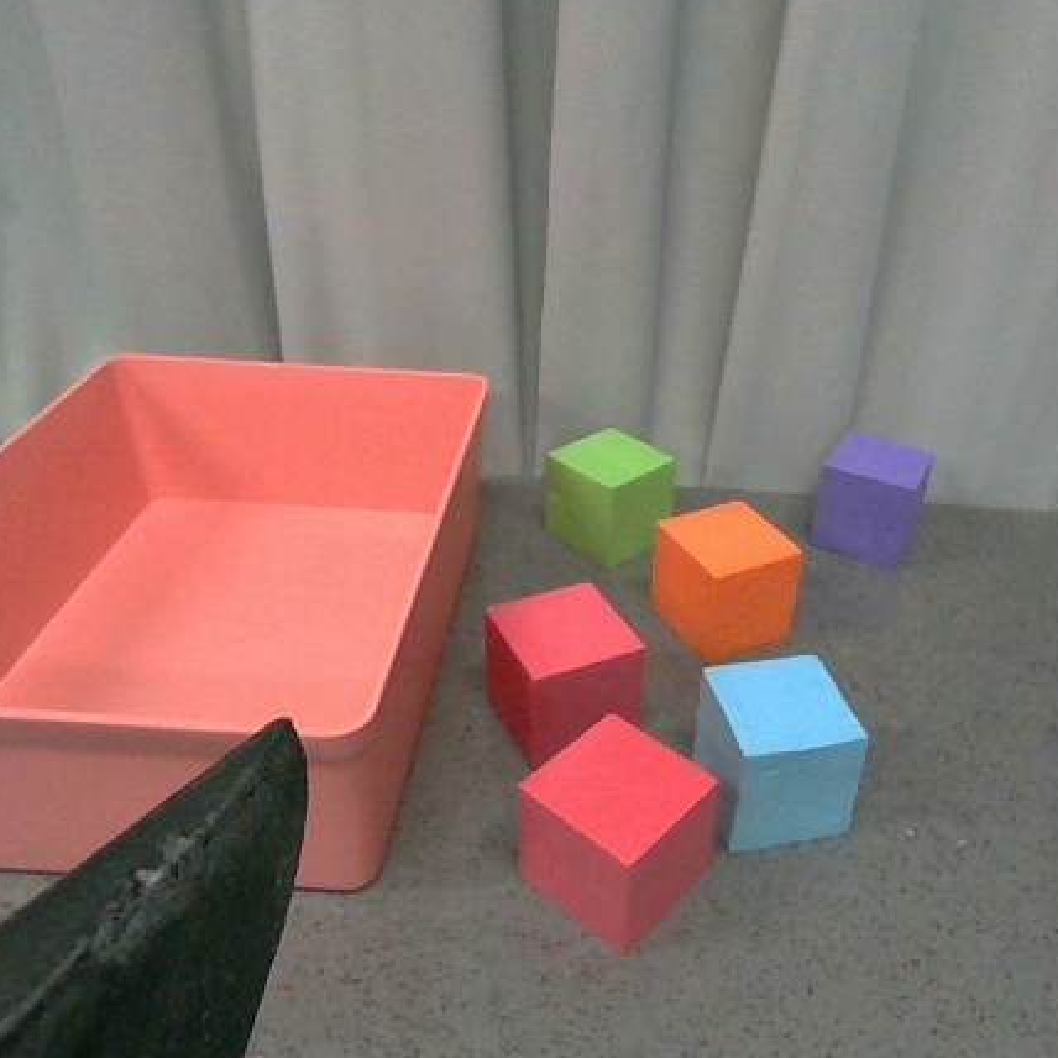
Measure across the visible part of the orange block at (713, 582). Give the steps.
Actual size ≈ 8.4 cm
Edge pixels: (653, 582), (797, 582)
Size in pixels = 797 - 653 = 144 px
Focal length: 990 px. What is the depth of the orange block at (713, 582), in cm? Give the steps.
Distance from the camera = focal length * actual size / size in pixels = 990 * 8.4 / 144 = 57.8 cm
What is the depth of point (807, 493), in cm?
73.0
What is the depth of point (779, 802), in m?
0.44
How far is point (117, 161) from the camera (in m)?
0.61
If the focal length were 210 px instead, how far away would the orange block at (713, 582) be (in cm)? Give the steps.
Distance from the camera = focal length * actual size / size in pixels = 210 * 8.4 / 144 = 12.2 cm
